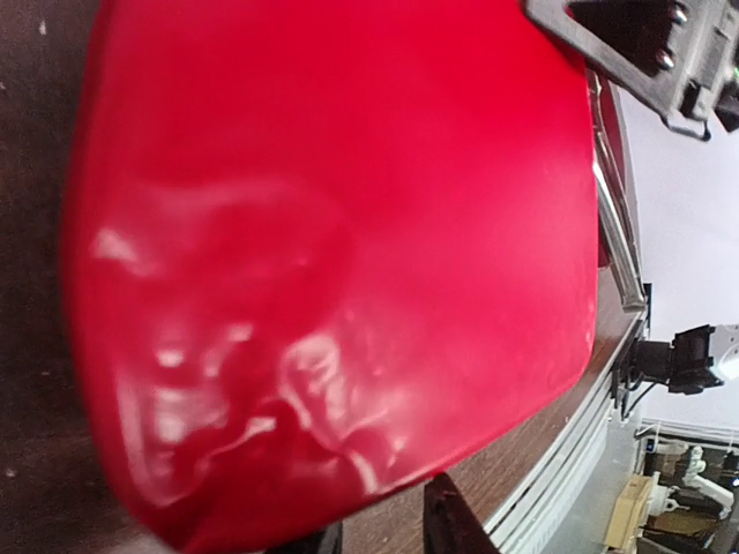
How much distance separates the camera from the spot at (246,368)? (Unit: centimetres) The camera is 7.2 centimetres from the spot at (246,368).
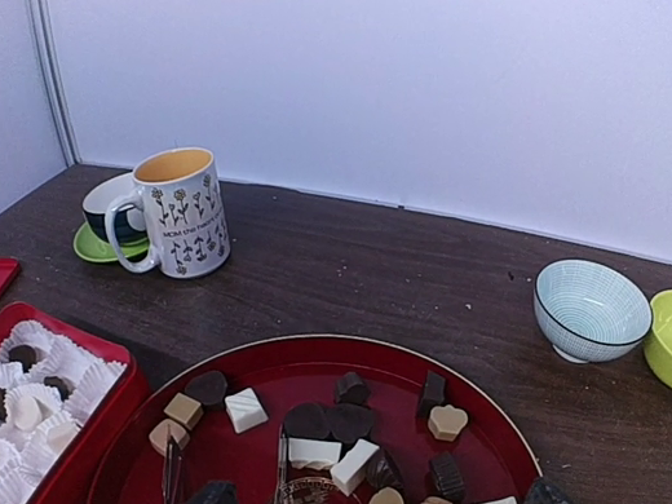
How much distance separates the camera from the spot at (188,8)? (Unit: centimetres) The camera is 55.9 centimetres from the spot at (188,8).
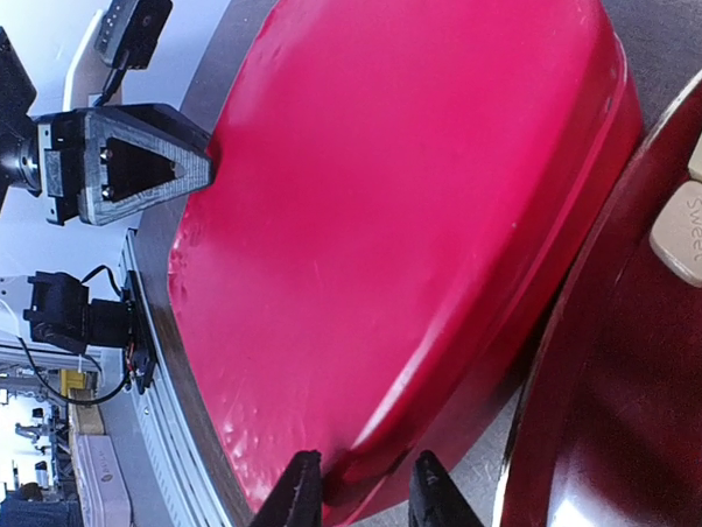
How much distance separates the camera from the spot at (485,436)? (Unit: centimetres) The camera is 13.4 centimetres from the spot at (485,436).
